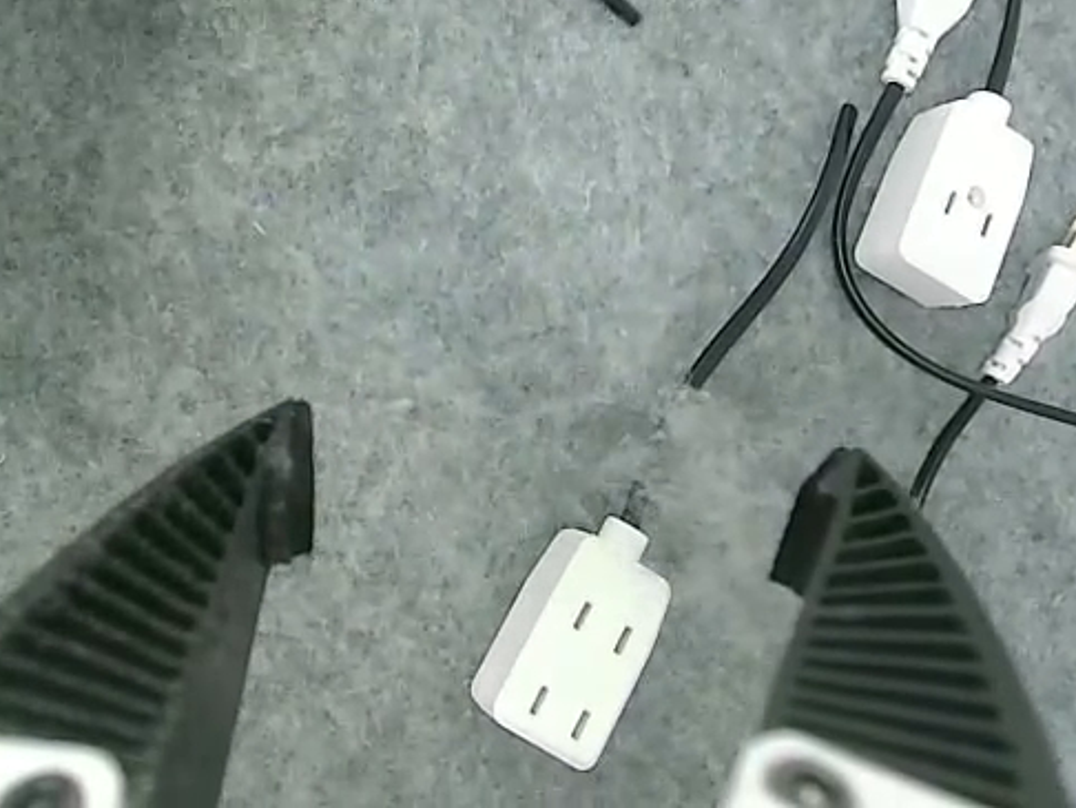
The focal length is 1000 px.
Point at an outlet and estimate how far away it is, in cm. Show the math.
Position in the image: (946, 204)
Edge pixels: (912, 298), (992, 94)
Span in the image = sqrt((992 - 912)^2 + (298 - 94)^2) = 219 px
Actual span: about 5.8 cm
Depth = focal length * actual span / span in the image = 1000 * 5.8 / 219 = 26.5 cm
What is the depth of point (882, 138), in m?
0.279
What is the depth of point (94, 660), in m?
0.087
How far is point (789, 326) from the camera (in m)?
0.272
